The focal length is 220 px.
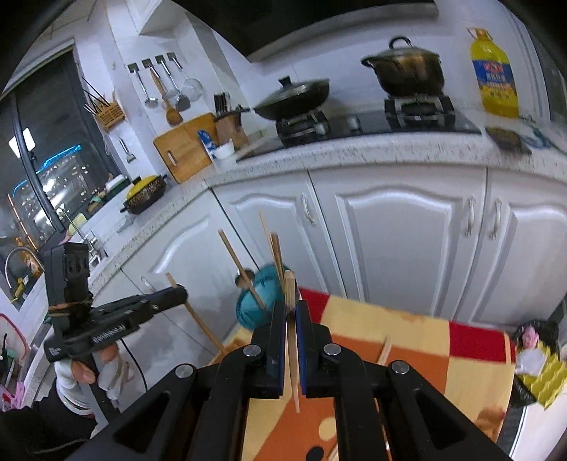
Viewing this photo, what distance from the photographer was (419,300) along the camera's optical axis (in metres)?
0.64

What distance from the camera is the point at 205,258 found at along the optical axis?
2.783 feet

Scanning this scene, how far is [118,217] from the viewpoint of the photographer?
921 mm

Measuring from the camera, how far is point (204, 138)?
38.24 inches

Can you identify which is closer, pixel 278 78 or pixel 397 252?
pixel 397 252

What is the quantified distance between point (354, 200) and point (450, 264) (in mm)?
332

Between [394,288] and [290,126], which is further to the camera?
[290,126]

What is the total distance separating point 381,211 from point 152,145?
1.16 meters

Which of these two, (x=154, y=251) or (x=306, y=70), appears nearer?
(x=154, y=251)

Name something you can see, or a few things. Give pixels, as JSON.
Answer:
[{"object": "black bag", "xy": [535, 355]}]

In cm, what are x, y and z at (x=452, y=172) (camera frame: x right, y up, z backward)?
(34.5, 16.4, -33.5)

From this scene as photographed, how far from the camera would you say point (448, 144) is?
288 mm

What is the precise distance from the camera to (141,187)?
2.763 feet

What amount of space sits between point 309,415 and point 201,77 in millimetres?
1467

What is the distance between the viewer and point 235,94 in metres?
0.97

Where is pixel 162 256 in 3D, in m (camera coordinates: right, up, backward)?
(-0.443, -0.019, -0.695)

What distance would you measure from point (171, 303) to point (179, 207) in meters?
0.60

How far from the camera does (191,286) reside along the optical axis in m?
0.81
